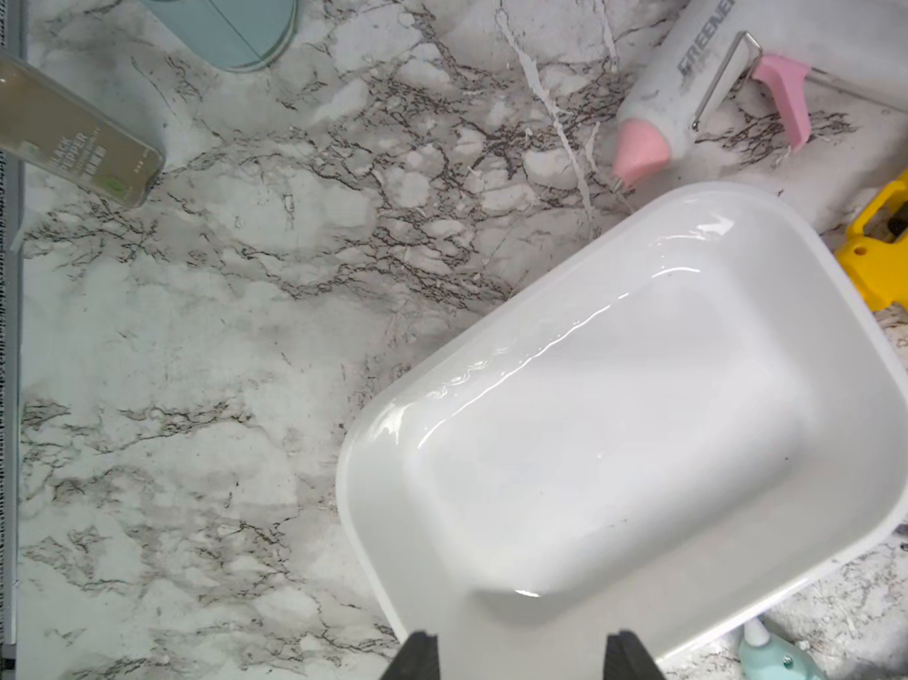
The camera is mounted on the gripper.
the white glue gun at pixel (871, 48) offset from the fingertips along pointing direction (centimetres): 20.5
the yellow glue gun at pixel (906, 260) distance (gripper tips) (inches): 9.6
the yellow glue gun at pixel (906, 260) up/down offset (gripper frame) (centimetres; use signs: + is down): -5.0
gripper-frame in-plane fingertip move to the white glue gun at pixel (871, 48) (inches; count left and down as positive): [-6.9, -5.3]
